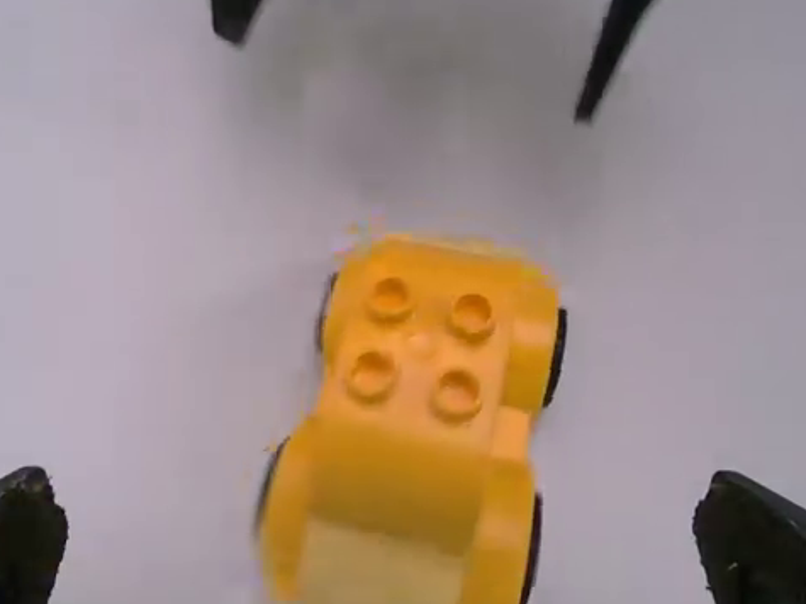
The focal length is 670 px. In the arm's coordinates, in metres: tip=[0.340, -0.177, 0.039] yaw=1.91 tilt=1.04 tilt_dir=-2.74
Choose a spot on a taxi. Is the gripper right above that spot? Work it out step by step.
Taxi: at (413, 440)
Going straight down, the gripper lands at: (401, 560)
Offset right in the picture ≈ 0.004 m
Offset up in the picture ≈ 0.019 m
Picture right, in the arm's axes = (cos(yaw), sin(yaw)) = (cos(1.91), sin(1.91)) = (-0.333, 0.943)
Picture up, in the arm's axes = (-sin(yaw), cos(yaw)) = (-0.943, -0.333)
Move = offset right × picture right + offset up × picture up = 0.004 × (-0.333, 0.943) + 0.019 × (-0.943, -0.333) = (-0.019, -0.003) m
New position = tip + move = (0.340, -0.177) + (-0.019, -0.003) = (0.321, -0.180) m
Length of the move = √((-0.019)² + (-0.003)²) = 0.019 m
Lined up (within 0.02 m)? 0.019 < 0.02, so yes
